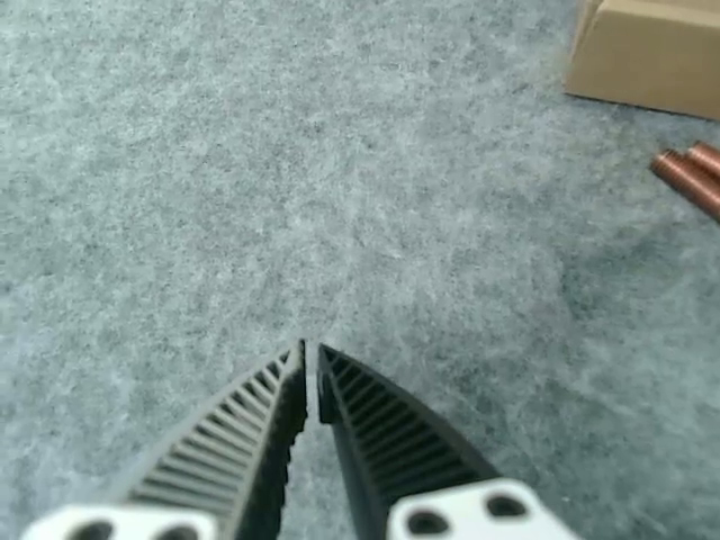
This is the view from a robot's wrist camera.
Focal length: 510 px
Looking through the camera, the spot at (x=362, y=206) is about 174 millimetres away.
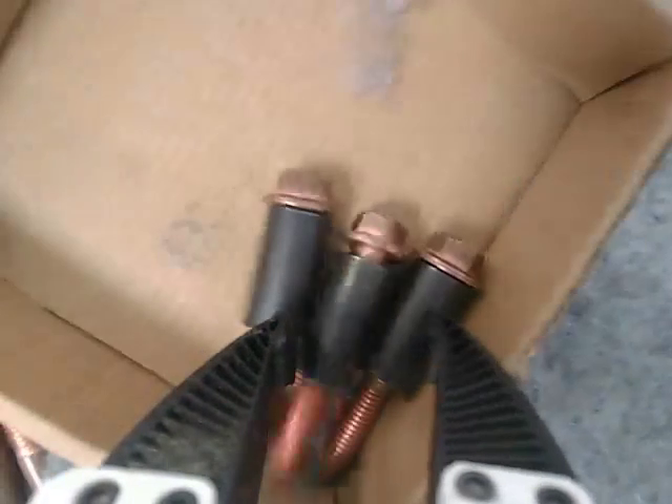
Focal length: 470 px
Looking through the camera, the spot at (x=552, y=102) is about 145 millimetres away.
